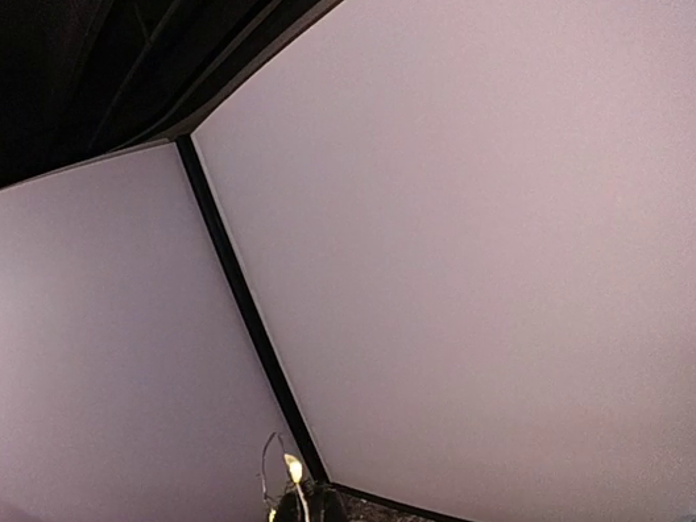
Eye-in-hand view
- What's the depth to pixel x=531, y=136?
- Somewhere near 0.50 metres.
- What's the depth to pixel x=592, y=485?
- Somewhere near 0.57 metres.
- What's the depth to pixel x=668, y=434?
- Somewhere near 0.47 metres.
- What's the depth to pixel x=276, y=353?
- Somewhere near 1.06 metres.
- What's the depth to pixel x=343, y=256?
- Somewhere near 0.79 metres.
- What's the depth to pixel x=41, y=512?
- Somewhere near 0.64 metres.
